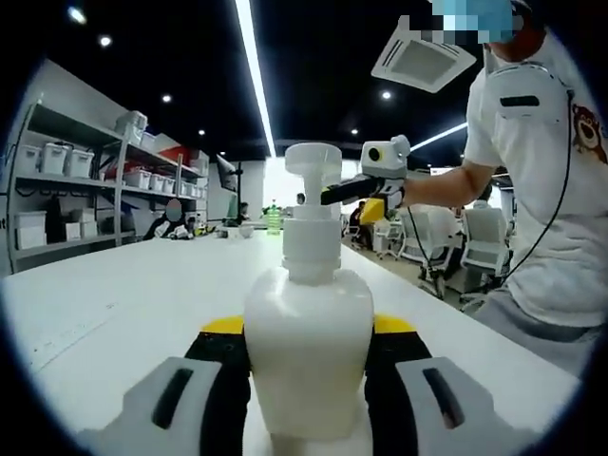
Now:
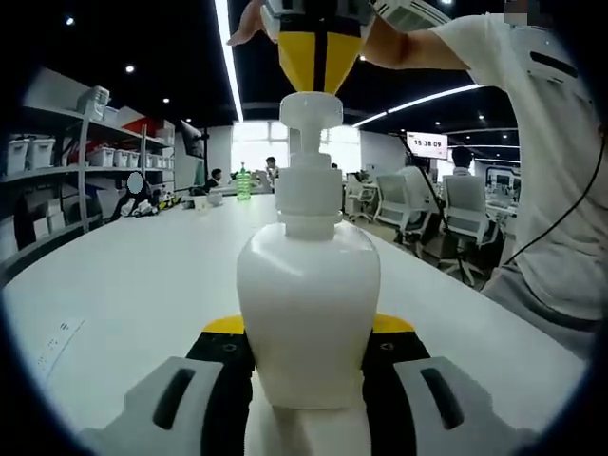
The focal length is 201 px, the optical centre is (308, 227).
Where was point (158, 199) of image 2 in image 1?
[192, 226]
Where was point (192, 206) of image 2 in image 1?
[225, 236]
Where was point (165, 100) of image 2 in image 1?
[201, 131]
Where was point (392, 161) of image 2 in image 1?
hidden
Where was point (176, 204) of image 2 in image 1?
[210, 233]
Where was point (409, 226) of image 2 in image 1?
[432, 262]
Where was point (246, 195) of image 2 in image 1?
[276, 230]
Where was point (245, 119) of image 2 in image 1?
[278, 155]
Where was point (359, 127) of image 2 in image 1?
hidden
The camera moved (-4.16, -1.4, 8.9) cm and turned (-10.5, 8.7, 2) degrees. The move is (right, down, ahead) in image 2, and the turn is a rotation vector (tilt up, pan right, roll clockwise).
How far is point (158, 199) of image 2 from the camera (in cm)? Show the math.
Same point in image 1: (192, 226)
Lens distortion: too large to triangulate
Estimated depth ~ 116.4 cm
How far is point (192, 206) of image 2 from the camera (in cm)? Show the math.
Same point in image 1: (225, 236)
Lens distortion: too large to triangulate
Estimated depth ~ 106.8 cm
